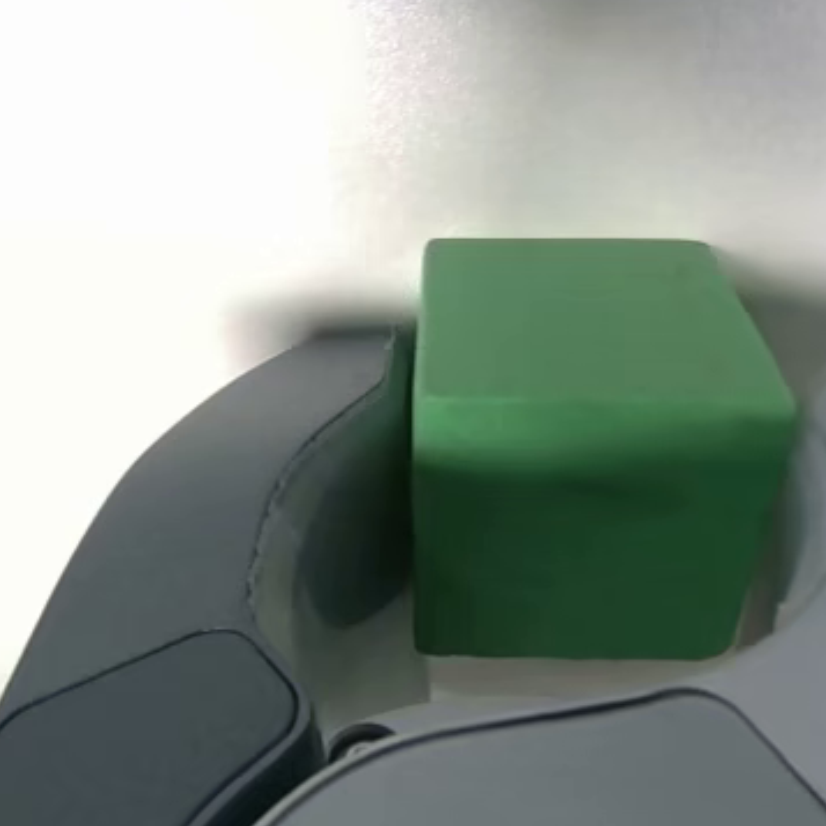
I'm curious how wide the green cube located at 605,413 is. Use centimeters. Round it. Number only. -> 4
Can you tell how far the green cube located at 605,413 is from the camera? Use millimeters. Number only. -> 90
